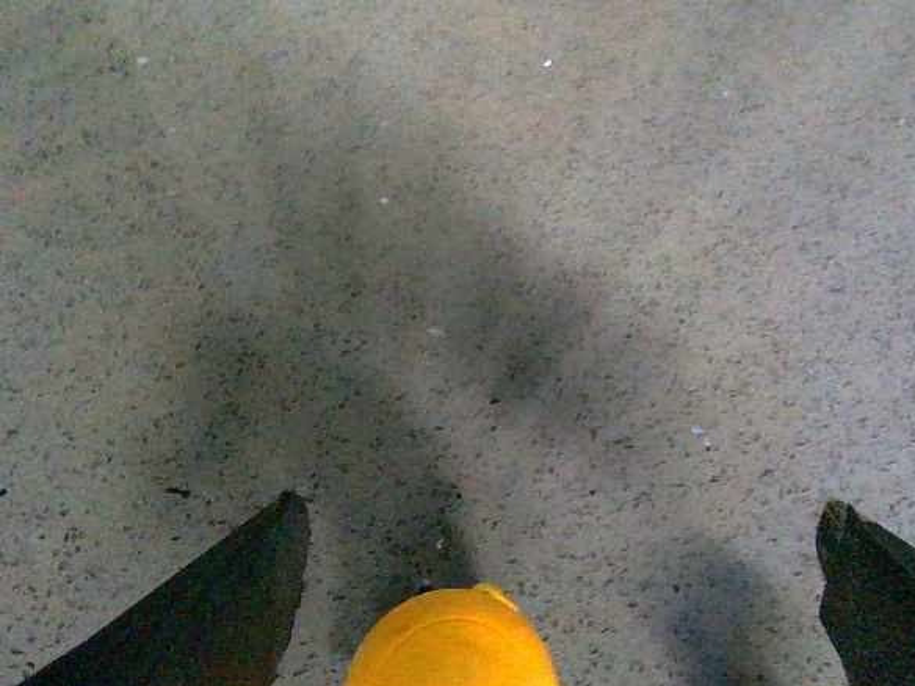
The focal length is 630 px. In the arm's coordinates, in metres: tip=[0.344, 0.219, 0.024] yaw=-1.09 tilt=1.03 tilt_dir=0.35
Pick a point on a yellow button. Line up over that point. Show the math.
Yellow button: pixel (452, 671)
Going straight down, the gripper lands at: (460, 602)
Gap right in the picture ≈ -0.014 m
Gap up in the picture ≈ -0.022 m
Picture right, in the arm's axes = (cos(yaw), sin(yaw)) = (cos(-1.09), sin(-1.09)) = (0.462, -0.887)
Picture up, in the arm's axes = (-sin(yaw), cos(yaw)) = (0.887, 0.462)
Move = gap right × picture right + gap up × picture up = -0.014 × (0.462, -0.887) + (-0.022) × (0.887, 0.462) = (-0.026, 0.002) m
New position = tip + move = (0.344, 0.219) + (-0.026, 0.002) = (0.318, 0.221) m
Distance to move = √((-0.026)² + 0.002²) = 0.026 m
Lined up already (within 0.02 m)? 0.026 ≥ 0.02, so no
